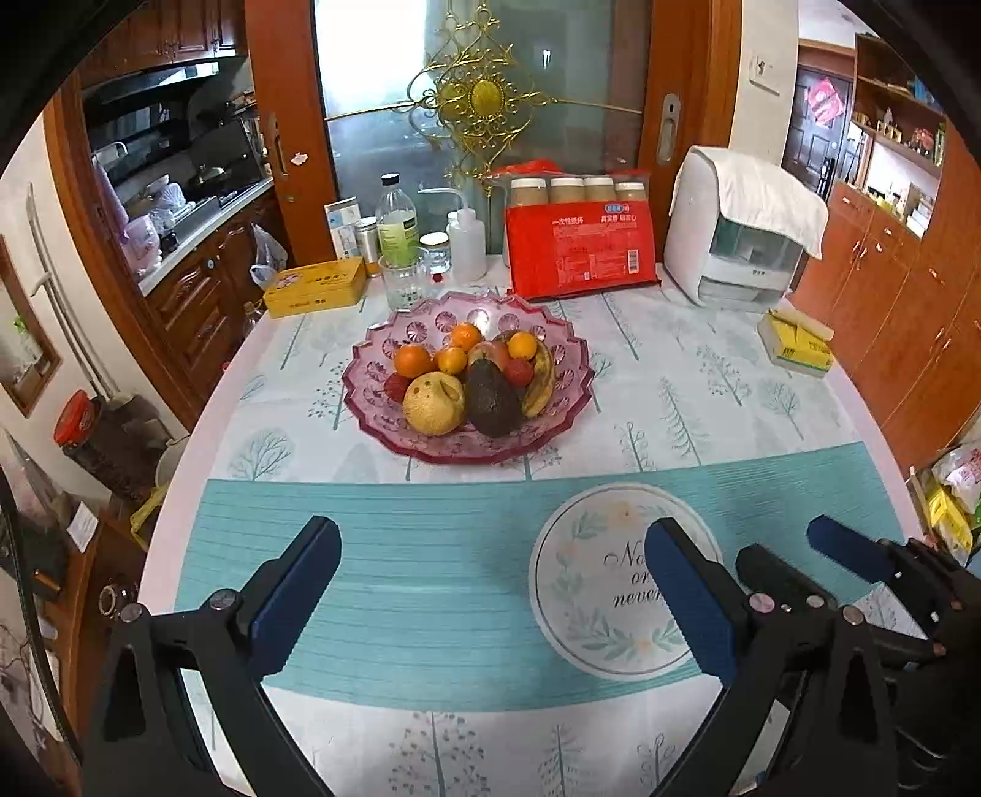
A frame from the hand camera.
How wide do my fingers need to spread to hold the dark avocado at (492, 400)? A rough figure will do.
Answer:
3 inches.
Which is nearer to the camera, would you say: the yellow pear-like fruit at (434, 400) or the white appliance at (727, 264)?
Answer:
The yellow pear-like fruit.
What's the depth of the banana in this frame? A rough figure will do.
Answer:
16 inches.
